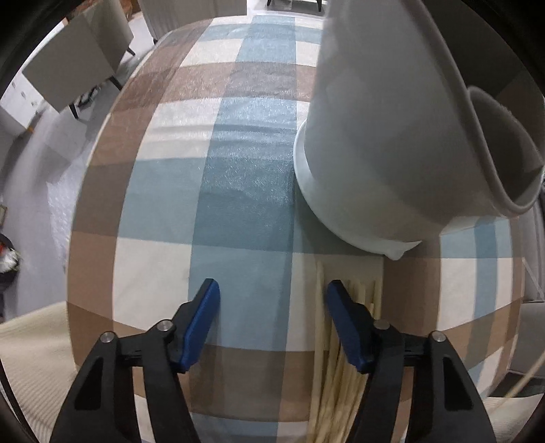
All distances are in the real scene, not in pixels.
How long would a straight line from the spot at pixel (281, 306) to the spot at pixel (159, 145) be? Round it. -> Approximately 15 cm.
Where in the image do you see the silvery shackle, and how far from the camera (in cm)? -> The camera can't see the silvery shackle from here.
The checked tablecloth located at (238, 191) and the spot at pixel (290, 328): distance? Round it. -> ~9 cm
